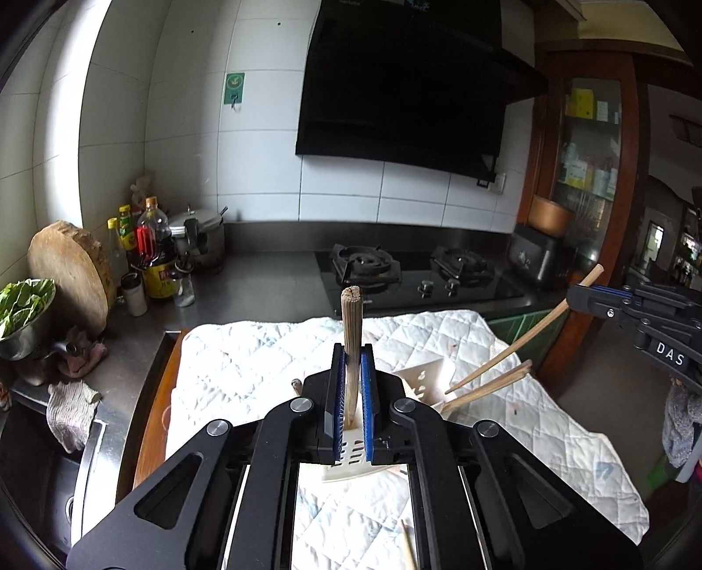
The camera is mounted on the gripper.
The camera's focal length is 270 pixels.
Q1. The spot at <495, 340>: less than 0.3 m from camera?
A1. no

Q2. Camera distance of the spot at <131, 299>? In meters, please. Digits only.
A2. 0.534

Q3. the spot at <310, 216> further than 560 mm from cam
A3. yes

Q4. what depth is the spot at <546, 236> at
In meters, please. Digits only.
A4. 0.912

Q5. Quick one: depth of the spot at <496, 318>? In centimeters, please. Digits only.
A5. 81.7

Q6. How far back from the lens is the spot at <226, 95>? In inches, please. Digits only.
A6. 28.9

